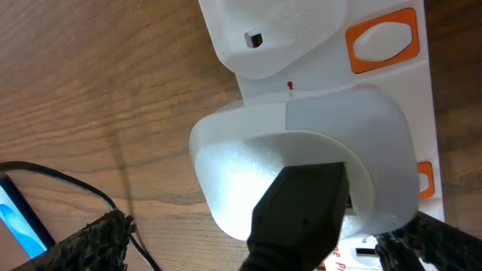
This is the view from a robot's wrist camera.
the phone separation from fingertips:
13.0 inches.
